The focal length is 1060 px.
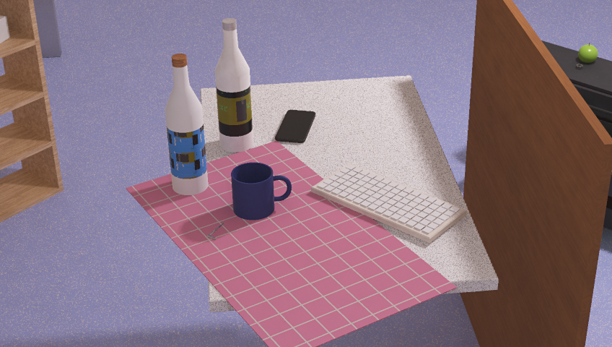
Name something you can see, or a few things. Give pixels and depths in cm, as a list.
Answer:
- mug (255, 190): 210.1 cm
- keyboard (389, 202): 215.1 cm

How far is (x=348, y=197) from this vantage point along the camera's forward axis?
2.171 m

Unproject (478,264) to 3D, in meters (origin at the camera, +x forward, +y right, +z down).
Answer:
(1.998, 0.327, 0.171)

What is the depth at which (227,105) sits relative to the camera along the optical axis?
91.09 inches

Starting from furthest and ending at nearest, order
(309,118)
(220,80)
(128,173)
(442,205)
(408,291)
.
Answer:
(128,173) > (309,118) > (220,80) > (442,205) > (408,291)

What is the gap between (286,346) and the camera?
5.911 ft

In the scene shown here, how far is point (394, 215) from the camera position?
211.0 cm

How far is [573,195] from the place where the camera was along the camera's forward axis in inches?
78.75

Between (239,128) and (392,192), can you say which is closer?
(392,192)

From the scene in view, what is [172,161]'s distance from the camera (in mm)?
2197

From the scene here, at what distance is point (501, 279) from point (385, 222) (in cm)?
57.9

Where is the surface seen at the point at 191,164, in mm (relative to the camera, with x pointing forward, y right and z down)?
(2185, -236, -19)

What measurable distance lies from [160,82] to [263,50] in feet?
1.652

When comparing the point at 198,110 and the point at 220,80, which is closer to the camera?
the point at 198,110

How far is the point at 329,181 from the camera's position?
87.61 inches

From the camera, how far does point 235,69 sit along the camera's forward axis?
2.276 m

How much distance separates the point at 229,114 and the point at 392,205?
1.418 feet

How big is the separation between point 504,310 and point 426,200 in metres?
0.542
